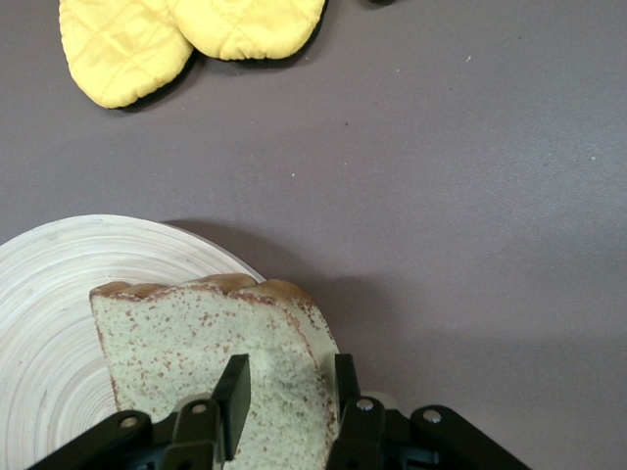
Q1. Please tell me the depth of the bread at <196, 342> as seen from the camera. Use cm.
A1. Approx. 18.4 centimeters.

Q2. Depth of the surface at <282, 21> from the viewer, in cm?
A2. Approx. 21.3 centimeters.

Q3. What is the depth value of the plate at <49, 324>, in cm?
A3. Approx. 23.7 centimeters.

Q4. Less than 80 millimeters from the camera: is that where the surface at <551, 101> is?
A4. No.

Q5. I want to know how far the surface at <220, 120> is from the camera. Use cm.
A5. Approx. 24.1 centimeters.

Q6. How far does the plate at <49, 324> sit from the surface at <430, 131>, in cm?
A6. Approx. 26.1 centimeters.

